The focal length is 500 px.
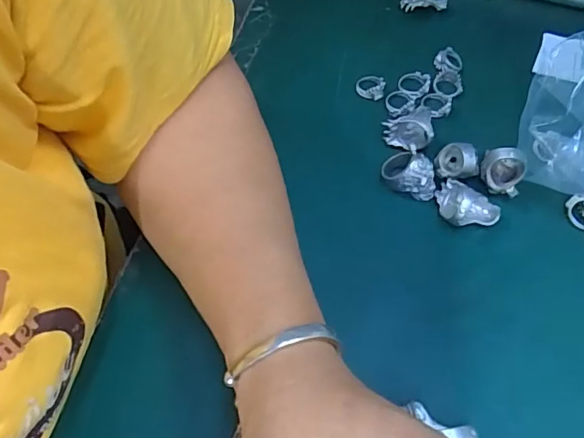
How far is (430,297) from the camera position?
0.293 meters

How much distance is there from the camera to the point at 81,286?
0.229 metres

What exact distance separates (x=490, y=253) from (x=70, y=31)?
0.832 feet

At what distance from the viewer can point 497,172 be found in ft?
1.069

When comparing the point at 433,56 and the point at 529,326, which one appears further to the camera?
the point at 433,56

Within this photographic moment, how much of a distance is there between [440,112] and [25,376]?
287 millimetres

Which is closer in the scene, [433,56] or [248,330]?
[248,330]

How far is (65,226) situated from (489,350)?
221 millimetres

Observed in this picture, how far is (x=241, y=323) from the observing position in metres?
0.220

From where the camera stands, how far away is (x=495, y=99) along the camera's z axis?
1.171 ft

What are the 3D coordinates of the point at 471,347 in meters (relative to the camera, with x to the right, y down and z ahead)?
(0.100, 0.070, 0.281)

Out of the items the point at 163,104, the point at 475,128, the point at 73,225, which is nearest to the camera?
the point at 73,225

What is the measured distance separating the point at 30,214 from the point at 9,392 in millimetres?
71

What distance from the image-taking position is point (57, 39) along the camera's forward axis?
17.3 cm

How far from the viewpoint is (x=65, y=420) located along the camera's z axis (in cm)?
27.4

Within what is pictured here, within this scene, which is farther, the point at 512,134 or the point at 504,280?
the point at 512,134

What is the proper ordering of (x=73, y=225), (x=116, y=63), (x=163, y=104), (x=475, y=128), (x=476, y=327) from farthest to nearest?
(x=475, y=128) > (x=476, y=327) > (x=163, y=104) > (x=73, y=225) > (x=116, y=63)

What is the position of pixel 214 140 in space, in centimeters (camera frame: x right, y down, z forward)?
(-3.7, -4.0, 25.2)

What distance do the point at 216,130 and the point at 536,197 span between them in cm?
21.5

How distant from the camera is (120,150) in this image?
0.779 feet

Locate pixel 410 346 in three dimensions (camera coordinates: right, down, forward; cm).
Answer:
(6.6, 6.8, 28.3)

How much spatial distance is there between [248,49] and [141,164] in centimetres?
17.5

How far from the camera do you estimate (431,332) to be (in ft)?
0.937
